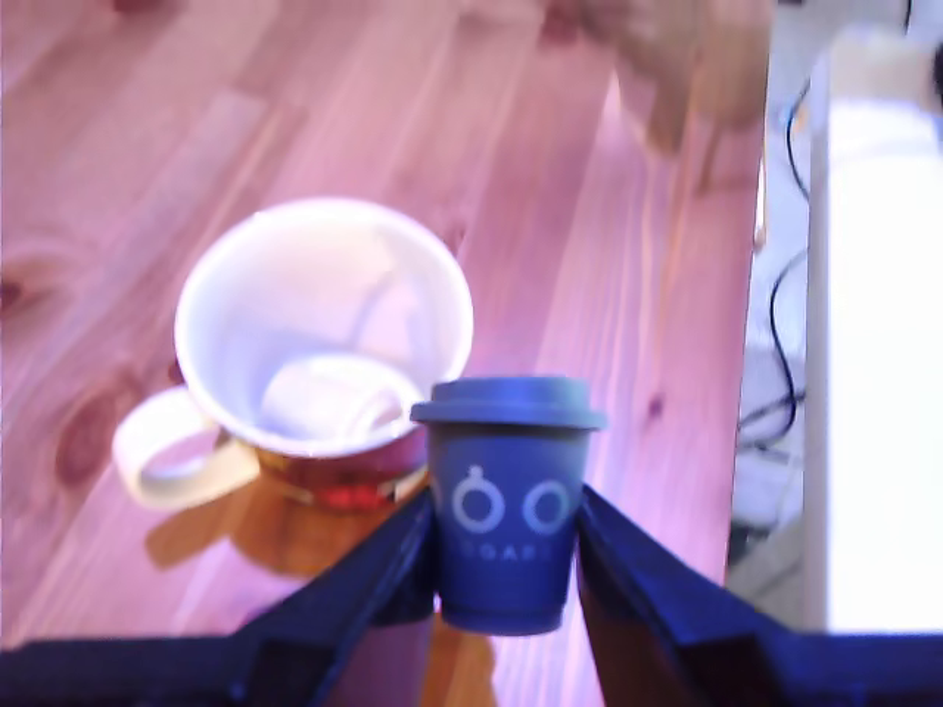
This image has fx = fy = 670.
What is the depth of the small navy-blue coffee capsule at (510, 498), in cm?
10.6
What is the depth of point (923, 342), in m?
0.30
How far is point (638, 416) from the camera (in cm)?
27.4
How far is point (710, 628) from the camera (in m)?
0.08
